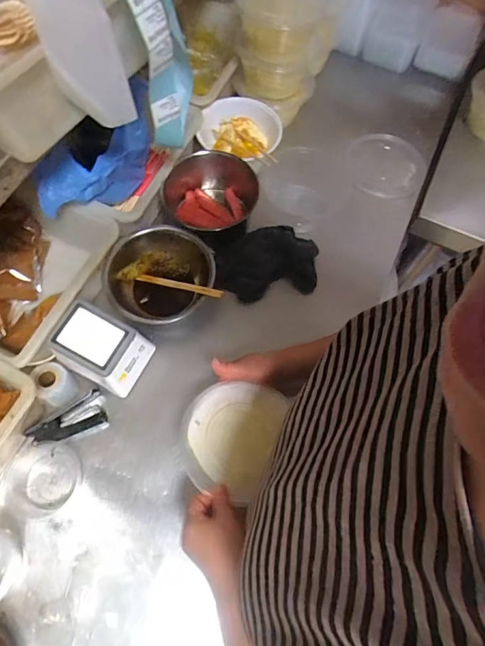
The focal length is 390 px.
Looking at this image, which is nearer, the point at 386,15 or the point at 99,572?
the point at 99,572

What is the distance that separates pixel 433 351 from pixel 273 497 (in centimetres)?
17.1

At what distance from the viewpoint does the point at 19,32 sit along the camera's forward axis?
12.75 inches

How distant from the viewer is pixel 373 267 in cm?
86.9

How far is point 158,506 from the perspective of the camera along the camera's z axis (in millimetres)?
578

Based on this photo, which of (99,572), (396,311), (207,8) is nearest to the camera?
(396,311)

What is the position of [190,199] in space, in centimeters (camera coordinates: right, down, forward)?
(-10.3, -24.6, 78.4)

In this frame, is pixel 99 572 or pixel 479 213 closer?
pixel 99 572

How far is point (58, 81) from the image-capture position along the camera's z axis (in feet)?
1.30

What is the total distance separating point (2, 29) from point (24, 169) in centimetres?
15.0

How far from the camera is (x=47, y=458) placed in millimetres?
591

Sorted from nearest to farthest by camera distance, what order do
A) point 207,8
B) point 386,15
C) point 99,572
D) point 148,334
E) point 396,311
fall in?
point 396,311, point 99,572, point 148,334, point 207,8, point 386,15

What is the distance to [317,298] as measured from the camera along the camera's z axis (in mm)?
889

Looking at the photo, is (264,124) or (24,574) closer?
(24,574)

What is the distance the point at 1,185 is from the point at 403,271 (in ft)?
2.80

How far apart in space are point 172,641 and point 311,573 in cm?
40.0

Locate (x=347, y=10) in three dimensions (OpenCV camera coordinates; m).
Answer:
(0.224, -0.666, 0.850)

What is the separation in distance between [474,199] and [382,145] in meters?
0.24

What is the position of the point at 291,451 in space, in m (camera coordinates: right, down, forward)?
(0.043, 0.114, 0.346)

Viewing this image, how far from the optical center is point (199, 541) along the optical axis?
44.4 cm

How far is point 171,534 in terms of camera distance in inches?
22.27

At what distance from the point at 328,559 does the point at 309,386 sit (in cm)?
17.9

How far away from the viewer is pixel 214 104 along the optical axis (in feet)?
2.51
